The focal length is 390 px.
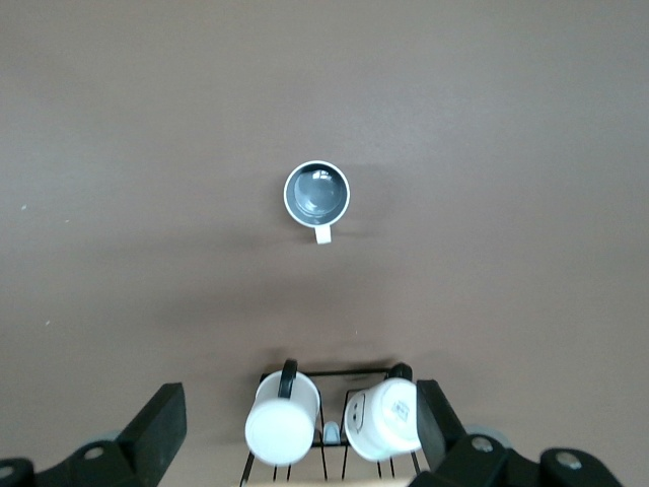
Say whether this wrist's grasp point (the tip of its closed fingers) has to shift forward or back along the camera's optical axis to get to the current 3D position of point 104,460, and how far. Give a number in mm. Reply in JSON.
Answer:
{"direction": "back", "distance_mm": 63}

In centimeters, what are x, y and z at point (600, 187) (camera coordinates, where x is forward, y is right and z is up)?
(56.4, 39.7, 8.4)

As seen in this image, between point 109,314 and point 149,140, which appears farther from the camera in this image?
point 109,314

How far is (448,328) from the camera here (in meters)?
0.612

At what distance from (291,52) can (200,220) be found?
0.273 meters

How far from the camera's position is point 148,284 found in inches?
23.93

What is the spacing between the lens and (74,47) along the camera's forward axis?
0.539 m

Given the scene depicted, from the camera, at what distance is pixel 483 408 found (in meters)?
0.640

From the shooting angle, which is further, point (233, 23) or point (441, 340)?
point (441, 340)

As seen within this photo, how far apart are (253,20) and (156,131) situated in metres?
0.204

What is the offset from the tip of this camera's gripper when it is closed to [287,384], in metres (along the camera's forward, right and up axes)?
(0.383, -0.044, -0.134)

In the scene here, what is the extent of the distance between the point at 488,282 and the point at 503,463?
53.7 centimetres

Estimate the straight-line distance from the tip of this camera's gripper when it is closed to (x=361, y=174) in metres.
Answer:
0.440

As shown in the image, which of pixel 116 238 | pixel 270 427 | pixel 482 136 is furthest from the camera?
pixel 116 238

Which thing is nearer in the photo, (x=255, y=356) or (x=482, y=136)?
(x=482, y=136)

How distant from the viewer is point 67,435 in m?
0.666

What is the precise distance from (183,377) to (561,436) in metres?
0.635

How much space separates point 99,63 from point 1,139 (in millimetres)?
187

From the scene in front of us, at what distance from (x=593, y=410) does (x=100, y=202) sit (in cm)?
84.6

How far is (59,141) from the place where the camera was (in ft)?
1.855

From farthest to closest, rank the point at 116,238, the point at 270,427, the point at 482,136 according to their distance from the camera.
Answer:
the point at 116,238 > the point at 482,136 > the point at 270,427

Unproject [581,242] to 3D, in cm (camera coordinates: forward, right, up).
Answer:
(58.1, 38.0, 0.3)

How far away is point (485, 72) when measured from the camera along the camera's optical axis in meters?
0.536

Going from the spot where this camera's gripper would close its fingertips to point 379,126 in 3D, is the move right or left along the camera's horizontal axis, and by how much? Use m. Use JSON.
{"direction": "right", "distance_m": 0.085}

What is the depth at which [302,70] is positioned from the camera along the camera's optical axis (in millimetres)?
540

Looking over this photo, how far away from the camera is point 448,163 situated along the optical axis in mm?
562

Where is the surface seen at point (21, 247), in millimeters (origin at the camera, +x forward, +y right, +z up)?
(599, -470, -3)
